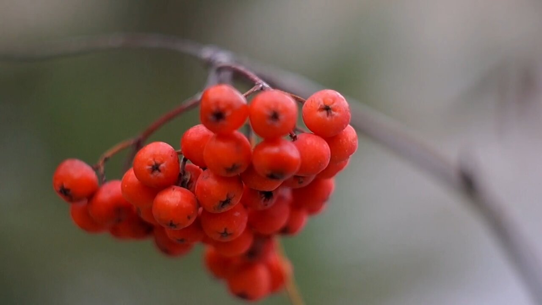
Width of the ripe fruit bunch at x=224, y=184 please.

2.2 inches.

How far does the rowan berry at x=272, y=114 sit from the ripe fruit bunch at x=224, y=184?

0.7 inches.

I'd like the distance from the camera to the ripe fruit bunch at x=224, y=184.

4.9 inches.

the depth at the rowan berry at x=272, y=114?

4.6 inches.

